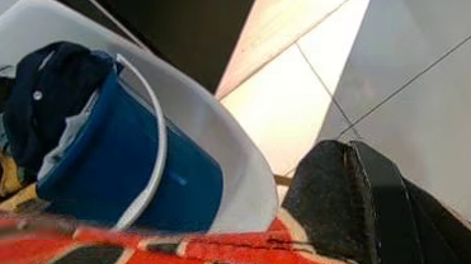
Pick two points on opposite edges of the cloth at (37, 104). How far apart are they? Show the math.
True size ≈ 16.9 cm
Edges: (10, 144), (80, 45)
Size in the image = sqrt((80 - 10)^2 + (144 - 45)^2) = 121 px
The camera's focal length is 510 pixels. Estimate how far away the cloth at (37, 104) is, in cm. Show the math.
Depth = focal length * true size / size in the image = 510 * 16.9 / 121 = 71.2 cm
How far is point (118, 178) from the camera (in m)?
0.707
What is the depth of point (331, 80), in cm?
132.0
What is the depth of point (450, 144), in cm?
104.4
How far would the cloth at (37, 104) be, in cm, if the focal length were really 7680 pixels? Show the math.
Depth = focal length * true size / size in the image = 7680 * 16.9 / 121 = 1072.7 cm
